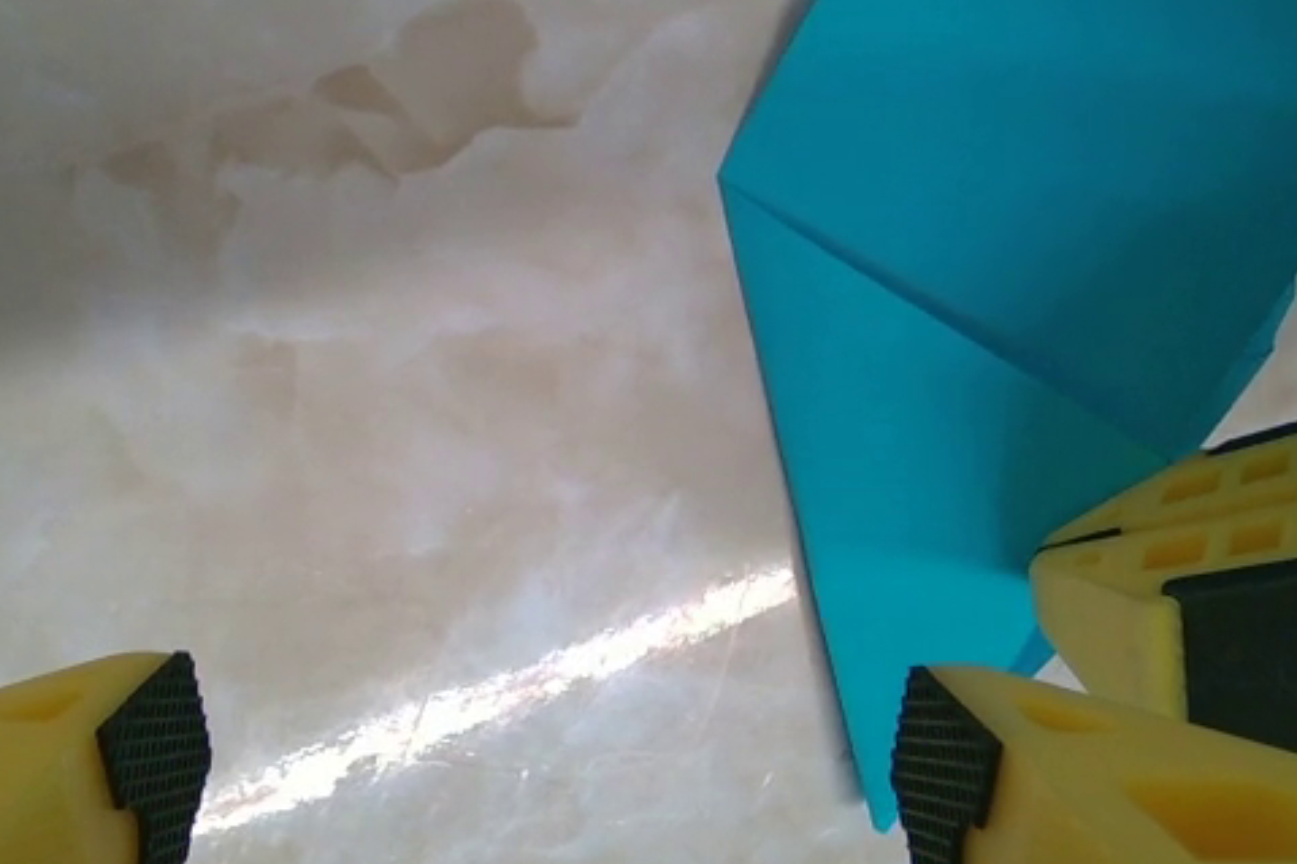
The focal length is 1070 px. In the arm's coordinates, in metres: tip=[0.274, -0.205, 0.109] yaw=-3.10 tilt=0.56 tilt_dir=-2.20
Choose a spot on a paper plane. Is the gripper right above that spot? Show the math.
Paper plane: at (1049, 180)
Going straight down, the gripper lands at: (345, 508)
Error right in the picture ≈ 0.122 m
Error up in the picture ≈ 0.058 m
Picture right, in the arm's axes = (cos(yaw), sin(yaw)) = (cos(-3.10), sin(-3.10)) = (-0.999, -0.042)
Picture up, in the arm's axes = (-sin(yaw), cos(yaw)) = (0.042, -0.999)
Move = error right × picture right + error up × picture up = 0.122 × (-0.999, -0.042) + 0.058 × (0.042, -0.999) = (-0.119, -0.063) m
Target = tip + move = (0.274, -0.205) + (-0.119, -0.063) = (0.155, -0.268) m
Distance to move = √((-0.119)² + (-0.063)²) = 0.135 m
Lined up (within 0.02 m)? 0.135 ≥ 0.02, so no
